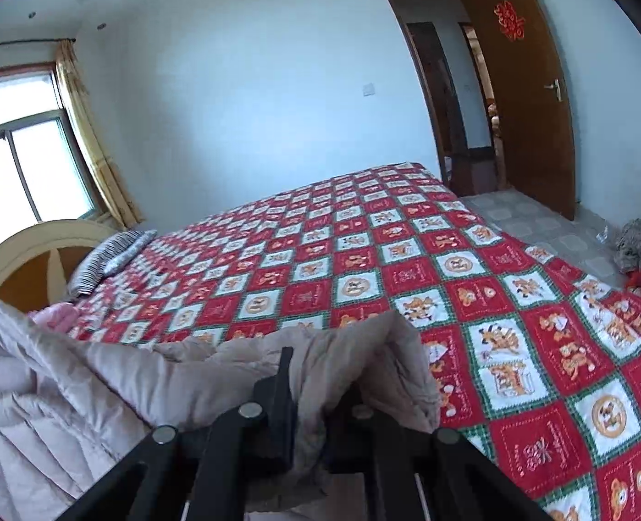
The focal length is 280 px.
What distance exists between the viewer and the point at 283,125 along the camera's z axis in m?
2.04

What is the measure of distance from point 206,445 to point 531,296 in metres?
0.45

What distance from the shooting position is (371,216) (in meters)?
0.77

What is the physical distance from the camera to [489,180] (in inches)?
116.44

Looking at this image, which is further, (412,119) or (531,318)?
(412,119)

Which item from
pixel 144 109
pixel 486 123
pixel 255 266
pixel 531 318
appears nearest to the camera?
pixel 531 318

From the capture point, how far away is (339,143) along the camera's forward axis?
2099mm

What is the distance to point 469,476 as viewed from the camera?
0.157 ft

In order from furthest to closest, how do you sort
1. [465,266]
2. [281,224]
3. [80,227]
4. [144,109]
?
[144,109] → [80,227] → [281,224] → [465,266]

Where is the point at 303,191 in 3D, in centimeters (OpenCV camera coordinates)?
(-8.2, -34.4, 136.7)

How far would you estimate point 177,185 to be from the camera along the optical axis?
2.25 m

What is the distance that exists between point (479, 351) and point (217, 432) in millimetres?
333

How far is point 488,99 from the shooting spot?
3.01 meters

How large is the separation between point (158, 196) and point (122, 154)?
0.56 m

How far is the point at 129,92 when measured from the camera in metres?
1.78

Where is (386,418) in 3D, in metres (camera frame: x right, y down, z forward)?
(0.020, 0.045, 0.071)

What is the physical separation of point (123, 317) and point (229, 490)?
0.90 meters

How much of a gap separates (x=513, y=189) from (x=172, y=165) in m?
3.24

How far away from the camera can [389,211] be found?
76.6 centimetres

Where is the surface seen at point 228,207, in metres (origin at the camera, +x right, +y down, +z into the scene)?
(-0.801, -0.481, 2.355)

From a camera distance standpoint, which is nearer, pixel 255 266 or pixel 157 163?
pixel 255 266

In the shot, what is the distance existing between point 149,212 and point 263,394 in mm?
2828
